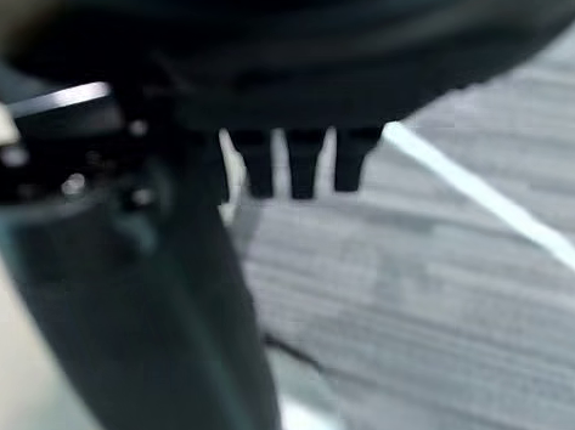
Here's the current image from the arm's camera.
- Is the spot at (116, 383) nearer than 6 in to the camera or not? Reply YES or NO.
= YES
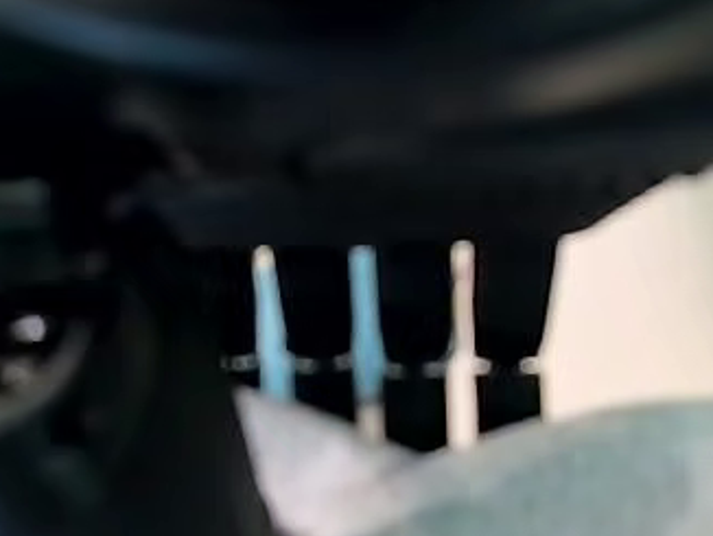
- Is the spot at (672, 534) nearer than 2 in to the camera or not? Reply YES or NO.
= NO
